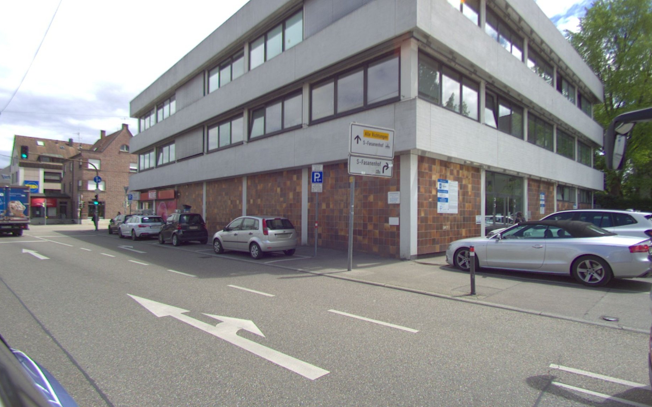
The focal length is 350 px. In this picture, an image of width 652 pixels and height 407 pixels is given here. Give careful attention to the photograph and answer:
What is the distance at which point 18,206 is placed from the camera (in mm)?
21847

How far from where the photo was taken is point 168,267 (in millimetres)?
10388

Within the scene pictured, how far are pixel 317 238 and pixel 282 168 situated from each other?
3.42 m

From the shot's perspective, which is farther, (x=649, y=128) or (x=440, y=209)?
(x=649, y=128)

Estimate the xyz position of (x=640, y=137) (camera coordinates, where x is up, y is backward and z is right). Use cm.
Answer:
(565, -3100, 2755)

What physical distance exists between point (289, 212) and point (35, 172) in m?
68.0

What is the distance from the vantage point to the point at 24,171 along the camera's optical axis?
61.0 m

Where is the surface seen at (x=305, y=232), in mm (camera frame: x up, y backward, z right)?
(-1211, -15310, -886)

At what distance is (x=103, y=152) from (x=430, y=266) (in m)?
53.7

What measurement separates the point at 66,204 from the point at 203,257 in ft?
173

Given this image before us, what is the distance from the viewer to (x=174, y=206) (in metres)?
27.0

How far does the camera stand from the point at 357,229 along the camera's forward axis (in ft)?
42.8

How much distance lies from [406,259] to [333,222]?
3.62 metres

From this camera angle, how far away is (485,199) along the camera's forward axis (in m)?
15.2

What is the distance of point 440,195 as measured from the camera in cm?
1264

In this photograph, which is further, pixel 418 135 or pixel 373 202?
pixel 373 202

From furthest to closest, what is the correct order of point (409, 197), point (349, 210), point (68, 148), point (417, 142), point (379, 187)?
point (68, 148), point (349, 210), point (379, 187), point (409, 197), point (417, 142)

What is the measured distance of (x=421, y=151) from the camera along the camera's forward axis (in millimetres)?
11823

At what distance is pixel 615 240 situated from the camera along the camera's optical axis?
24.0 feet

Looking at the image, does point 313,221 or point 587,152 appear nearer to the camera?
point 313,221

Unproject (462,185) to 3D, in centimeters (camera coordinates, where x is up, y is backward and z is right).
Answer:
(67, -1380, 534)

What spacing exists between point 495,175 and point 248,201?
1223 centimetres

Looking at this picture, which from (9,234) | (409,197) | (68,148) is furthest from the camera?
(68,148)
